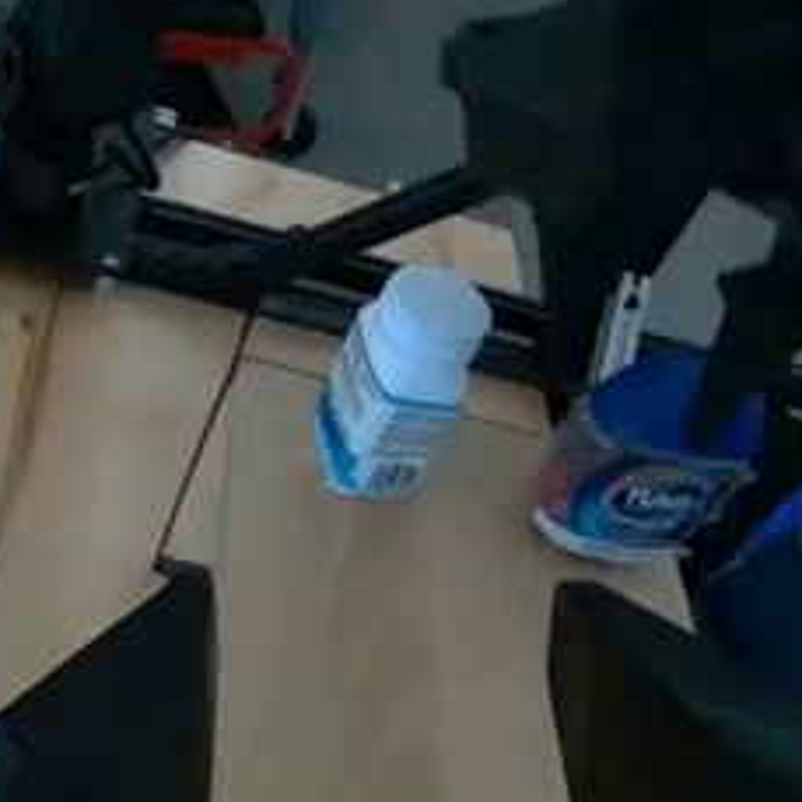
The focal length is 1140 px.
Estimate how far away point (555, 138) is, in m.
0.287
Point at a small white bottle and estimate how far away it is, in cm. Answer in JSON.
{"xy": [393, 401], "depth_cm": 41.4}
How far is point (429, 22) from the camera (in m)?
3.255
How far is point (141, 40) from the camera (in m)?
0.607
